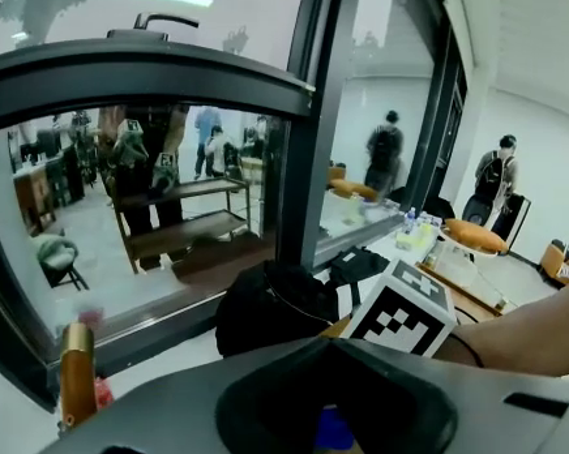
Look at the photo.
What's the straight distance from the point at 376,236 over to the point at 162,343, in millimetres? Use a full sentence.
The straight-line distance between the point at 376,236 and the point at 162,343 is 1272 mm.
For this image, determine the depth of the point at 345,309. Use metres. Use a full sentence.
The point at 345,309 lies at roughly 0.68 m from the camera.
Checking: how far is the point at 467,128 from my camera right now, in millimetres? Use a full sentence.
The range from the camera to the point at 467,128 is 1697 mm.
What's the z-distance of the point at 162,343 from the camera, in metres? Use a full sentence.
From the lens, the point at 162,343 is about 0.49 m away.
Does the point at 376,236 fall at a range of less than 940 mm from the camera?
No.
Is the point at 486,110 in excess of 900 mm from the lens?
Yes.
